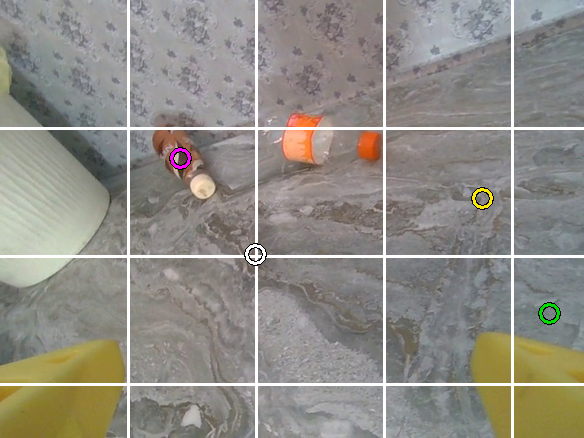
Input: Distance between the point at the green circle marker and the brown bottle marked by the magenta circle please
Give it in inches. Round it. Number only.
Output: 18
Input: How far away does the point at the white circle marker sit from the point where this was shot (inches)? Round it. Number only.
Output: 16
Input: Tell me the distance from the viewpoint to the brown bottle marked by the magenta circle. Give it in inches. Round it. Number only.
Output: 20
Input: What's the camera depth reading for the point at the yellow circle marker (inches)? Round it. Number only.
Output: 13
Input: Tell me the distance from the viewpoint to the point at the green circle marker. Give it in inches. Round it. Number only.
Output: 10
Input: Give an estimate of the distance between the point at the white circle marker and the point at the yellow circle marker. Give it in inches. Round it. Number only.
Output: 9
